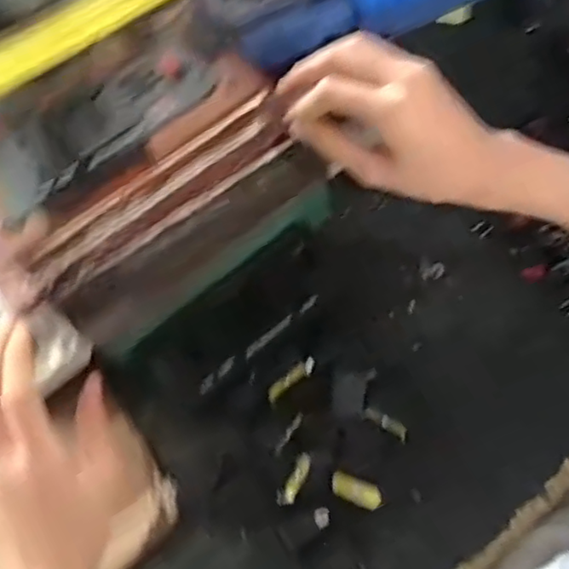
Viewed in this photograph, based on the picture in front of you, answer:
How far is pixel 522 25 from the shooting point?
0.507 metres

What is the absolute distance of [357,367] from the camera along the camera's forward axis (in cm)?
41.1

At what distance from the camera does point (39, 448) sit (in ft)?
1.009

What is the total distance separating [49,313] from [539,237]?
0.336 m

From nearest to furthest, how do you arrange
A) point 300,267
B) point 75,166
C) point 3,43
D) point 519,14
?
1. point 3,43
2. point 75,166
3. point 300,267
4. point 519,14

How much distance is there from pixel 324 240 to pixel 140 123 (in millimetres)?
157

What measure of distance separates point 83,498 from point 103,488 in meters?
0.014

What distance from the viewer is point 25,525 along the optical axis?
1.008 feet

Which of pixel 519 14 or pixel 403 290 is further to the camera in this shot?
pixel 519 14

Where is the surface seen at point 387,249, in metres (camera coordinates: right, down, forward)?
(0.076, -0.026, 0.456)

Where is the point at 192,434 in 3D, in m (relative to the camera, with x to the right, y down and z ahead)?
(-0.060, 0.097, 0.401)

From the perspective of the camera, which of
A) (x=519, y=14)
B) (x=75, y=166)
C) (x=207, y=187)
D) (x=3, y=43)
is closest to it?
(x=3, y=43)

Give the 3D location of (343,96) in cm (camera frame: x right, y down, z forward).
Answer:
(3.3, -10.4, 34.0)

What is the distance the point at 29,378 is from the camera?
1.020 ft

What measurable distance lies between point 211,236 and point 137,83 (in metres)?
0.105

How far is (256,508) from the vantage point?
0.390 meters

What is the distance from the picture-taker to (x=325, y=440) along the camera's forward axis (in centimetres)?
39.1

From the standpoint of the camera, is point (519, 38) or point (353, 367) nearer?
point (353, 367)

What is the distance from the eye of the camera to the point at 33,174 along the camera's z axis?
13.93 inches

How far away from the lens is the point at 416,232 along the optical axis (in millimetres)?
463

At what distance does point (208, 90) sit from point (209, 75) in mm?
10

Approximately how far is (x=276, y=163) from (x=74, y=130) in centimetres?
12.6

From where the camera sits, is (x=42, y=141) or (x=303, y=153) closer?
(x=42, y=141)
